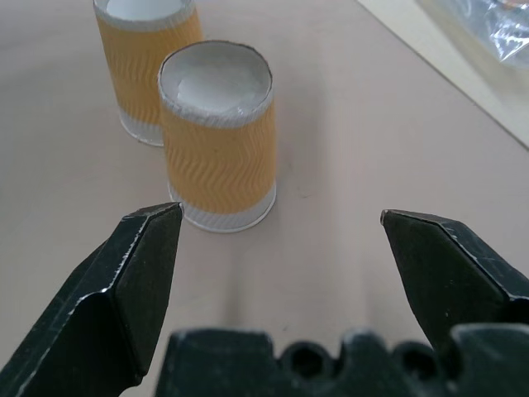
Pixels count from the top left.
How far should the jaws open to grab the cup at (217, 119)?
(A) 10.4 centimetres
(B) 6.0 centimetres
B
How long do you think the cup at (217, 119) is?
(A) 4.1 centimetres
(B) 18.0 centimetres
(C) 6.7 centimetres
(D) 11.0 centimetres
D
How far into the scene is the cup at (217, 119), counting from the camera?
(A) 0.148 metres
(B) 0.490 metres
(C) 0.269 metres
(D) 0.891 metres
A
